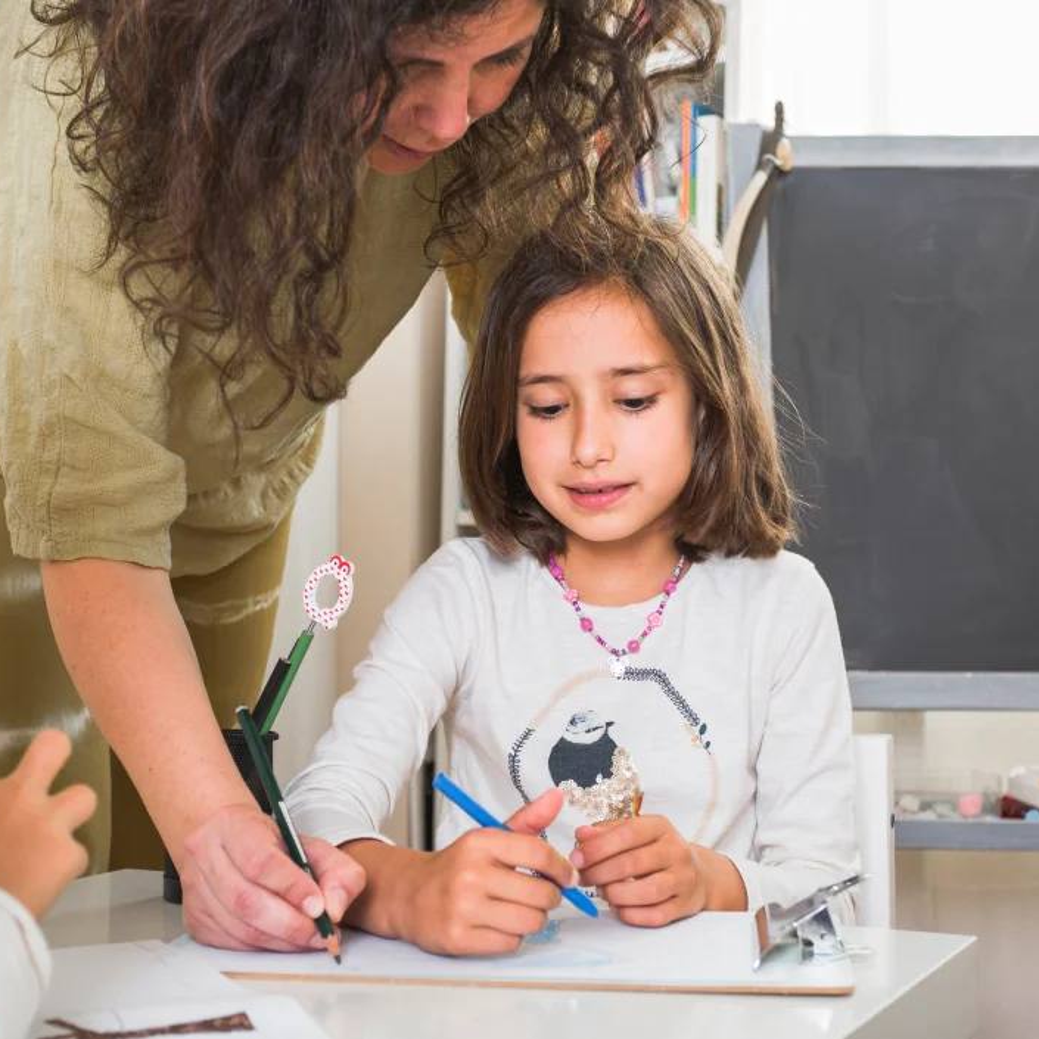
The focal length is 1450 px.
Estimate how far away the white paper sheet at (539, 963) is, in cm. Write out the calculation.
Edges: (194, 959), (849, 959)
Actual size ≈ 30.2 cm
Size in the image = 849 - 194 = 655 px
Distance = focal length × actual size / size in the image = 1450 × 30.2 / 655 = 66.9 cm
